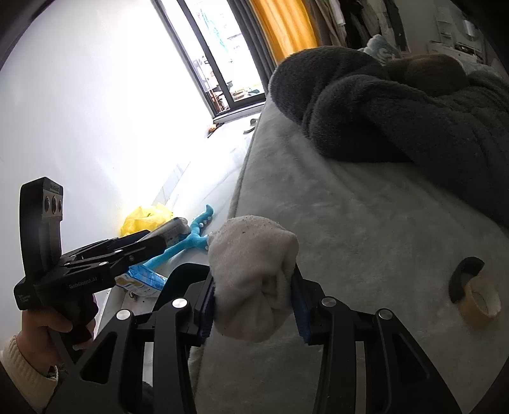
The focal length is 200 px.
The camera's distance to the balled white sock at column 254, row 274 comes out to 8.6 cm.
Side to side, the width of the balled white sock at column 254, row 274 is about 4.0 cm.
